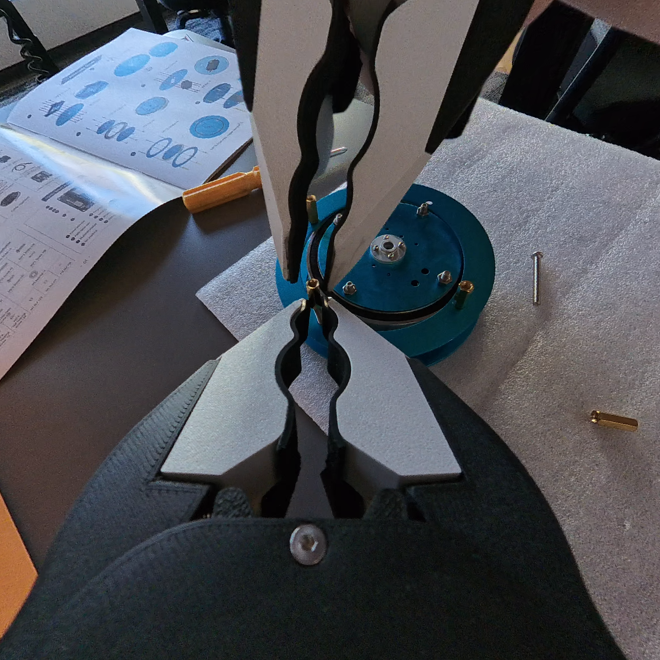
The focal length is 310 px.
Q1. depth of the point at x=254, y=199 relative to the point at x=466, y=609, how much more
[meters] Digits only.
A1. 0.208

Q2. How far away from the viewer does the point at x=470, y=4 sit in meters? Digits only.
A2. 0.088

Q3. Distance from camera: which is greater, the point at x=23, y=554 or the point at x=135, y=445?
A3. point at x=23, y=554

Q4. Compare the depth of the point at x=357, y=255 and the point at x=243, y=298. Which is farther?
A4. point at x=243, y=298

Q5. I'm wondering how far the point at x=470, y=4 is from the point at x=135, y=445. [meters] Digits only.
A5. 0.146

